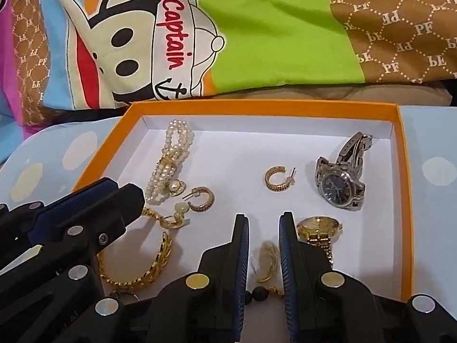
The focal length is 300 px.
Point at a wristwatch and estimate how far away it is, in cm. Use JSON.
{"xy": [337, 180], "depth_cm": 16.1}
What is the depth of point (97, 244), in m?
0.101
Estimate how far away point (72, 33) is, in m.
0.304
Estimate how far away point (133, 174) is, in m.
0.215
